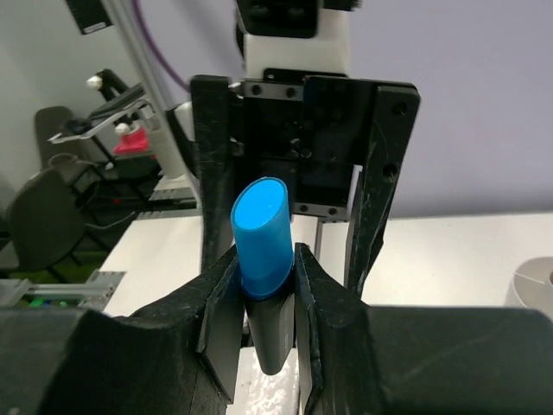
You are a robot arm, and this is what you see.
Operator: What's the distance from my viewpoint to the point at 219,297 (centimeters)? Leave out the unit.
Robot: 8.8
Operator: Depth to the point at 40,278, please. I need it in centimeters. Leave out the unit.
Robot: 185.5
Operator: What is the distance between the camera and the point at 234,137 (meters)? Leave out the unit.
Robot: 0.190
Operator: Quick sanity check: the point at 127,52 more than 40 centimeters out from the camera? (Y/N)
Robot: Y
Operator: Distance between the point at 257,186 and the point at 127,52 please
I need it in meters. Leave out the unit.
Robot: 0.752
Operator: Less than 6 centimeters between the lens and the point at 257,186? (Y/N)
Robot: N
